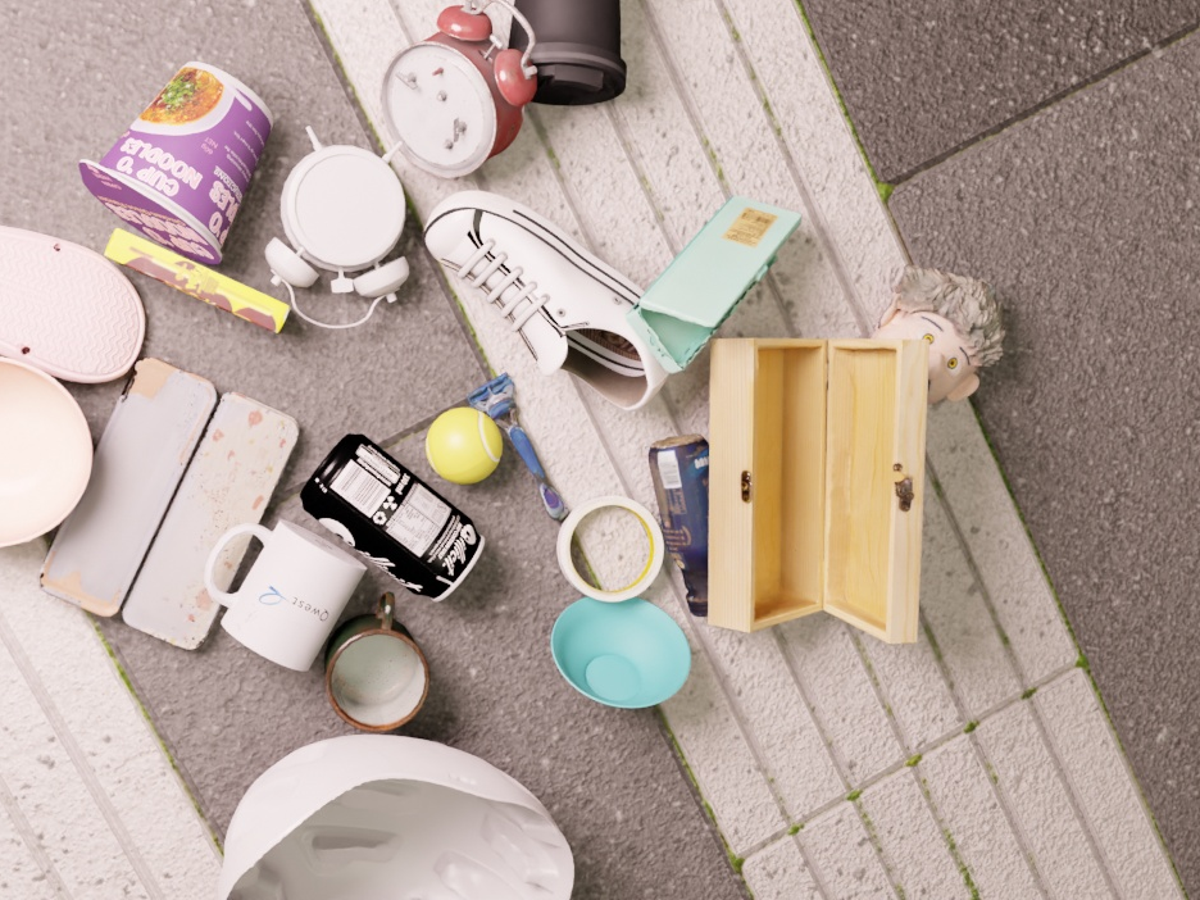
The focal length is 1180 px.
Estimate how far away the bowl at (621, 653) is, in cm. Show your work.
Opposite edges: (551, 653), (691, 653)
Real span across the view ~ 12.3 cm
Apparent span = 691 - 551 = 140 px
Distance = focal length * real span / apparent span = 1180 * 12.3 / 140 = 103.7 cm
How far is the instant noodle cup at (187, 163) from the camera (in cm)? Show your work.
Opposite edges: (232, 75), (138, 233)
Real span across the view ~ 14.5 cm
Apparent span = sqrt((232 - 138)**2 + (233 - 75)**2) = 184 px
Distance = focal length * real span / apparent span = 1180 * 14.5 / 184 = 93.0 cm
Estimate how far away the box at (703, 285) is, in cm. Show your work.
Opposite edges: (793, 211), (662, 367)
Real span across the view ~ 17.0 cm
Apparent span = sqrt((793 - 662)**2 + (367 - 211)**2) = 204 px
Distance = focal length * real span / apparent span = 1180 * 17.0 / 204 = 98.3 cm
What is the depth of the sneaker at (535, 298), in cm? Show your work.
Opposite edges: (430, 212), (664, 383)
Real span across the view ~ 24.0 cm
Apparent span = sqrt((664 - 430)**2 + (383 - 212)**2) = 290 px
Distance = focal length * real span / apparent span = 1180 * 24.0 / 290 = 97.7 cm
